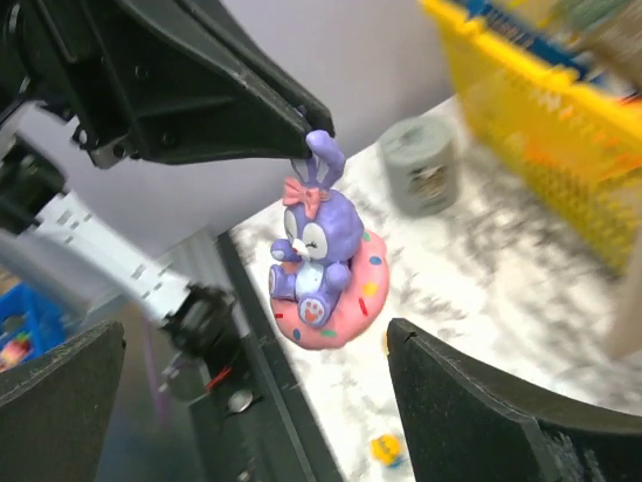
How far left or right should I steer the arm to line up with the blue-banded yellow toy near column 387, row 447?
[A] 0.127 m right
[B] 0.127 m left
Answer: A
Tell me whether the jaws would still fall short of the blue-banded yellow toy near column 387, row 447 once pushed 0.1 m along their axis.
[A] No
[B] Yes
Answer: A
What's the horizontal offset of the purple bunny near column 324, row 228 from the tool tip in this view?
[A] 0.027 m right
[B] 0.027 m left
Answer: A
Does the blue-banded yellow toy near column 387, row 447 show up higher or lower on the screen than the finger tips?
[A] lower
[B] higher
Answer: A
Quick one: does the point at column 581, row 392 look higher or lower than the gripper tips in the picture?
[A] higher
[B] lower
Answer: B
